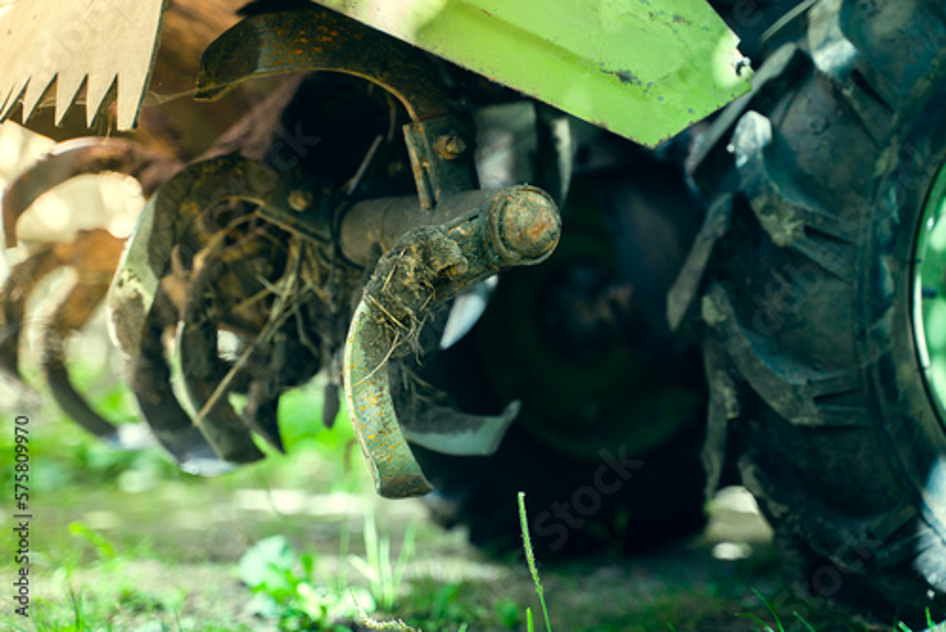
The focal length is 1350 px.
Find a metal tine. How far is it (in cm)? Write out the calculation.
Location: (209, 358)
Edge pixels: (205, 248), (224, 456)
Size in the image = √((224 − 205)² + (456 − 248)²) = 209 px
True size ≈ 15.4 cm
Depth = focal length × true size / size in the image = 1350 × 15.4 / 209 = 99.5 cm
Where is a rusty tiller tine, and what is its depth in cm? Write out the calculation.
Location: (413, 305)
Edge pixels: (375, 483), (496, 192)
Size in the image = √((496 − 375)² + (483 − 192)²) = 315 px
True size ≈ 18.5 cm
Depth = focal length × true size / size in the image = 1350 × 18.5 / 315 = 79.3 cm
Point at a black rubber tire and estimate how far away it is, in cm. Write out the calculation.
Location: (608, 453)
Edge pixels: (540, 555), (646, 165)
Size in the image = √((646 − 540)² + (555 − 165)²) = 404 px
True size ≈ 35.9 cm
Depth = focal length × true size / size in the image = 1350 × 35.9 / 404 = 120.0 cm
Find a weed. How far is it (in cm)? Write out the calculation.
Location: (383, 562)
Edge pixels: (371, 511), (385, 610)
Size in the image = √((385 − 371)² + (610 − 511)²) = 100 px
True size ≈ 7.9 cm
Depth = focal length × true size / size in the image = 1350 × 7.9 / 100 = 106.7 cm
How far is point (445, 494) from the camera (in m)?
1.169
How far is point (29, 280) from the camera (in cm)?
118.6
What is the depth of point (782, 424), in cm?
88.2
